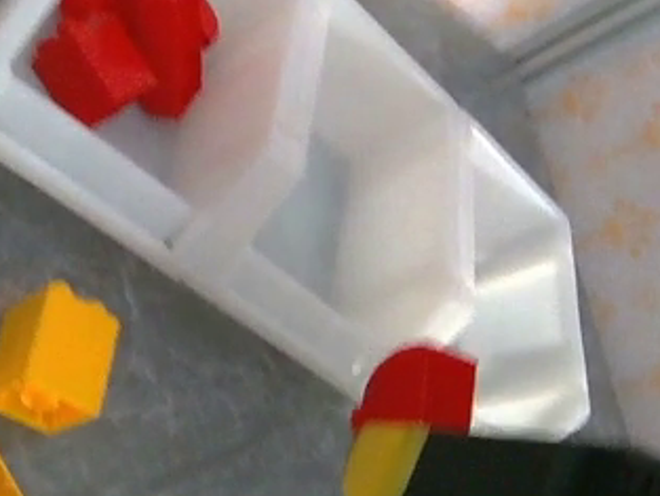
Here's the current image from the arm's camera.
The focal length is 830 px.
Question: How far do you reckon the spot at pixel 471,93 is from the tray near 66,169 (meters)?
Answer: Roughly 0.494 m

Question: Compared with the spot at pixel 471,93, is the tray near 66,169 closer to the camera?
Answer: Yes

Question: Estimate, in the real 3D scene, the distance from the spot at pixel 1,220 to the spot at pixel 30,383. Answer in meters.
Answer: Roughly 0.080 m

